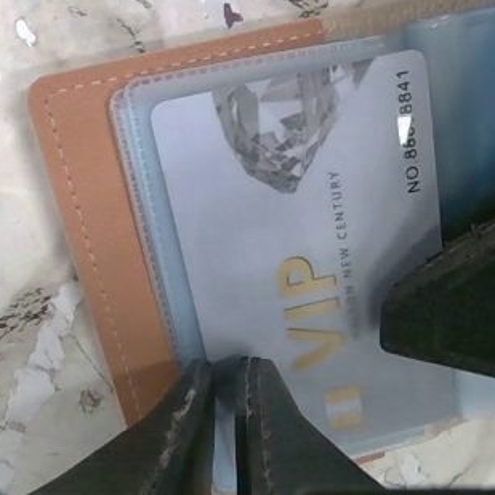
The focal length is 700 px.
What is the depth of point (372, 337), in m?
0.154
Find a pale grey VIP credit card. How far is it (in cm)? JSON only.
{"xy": [293, 149], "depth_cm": 13.8}
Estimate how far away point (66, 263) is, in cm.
14.0
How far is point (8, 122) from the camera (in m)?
0.130
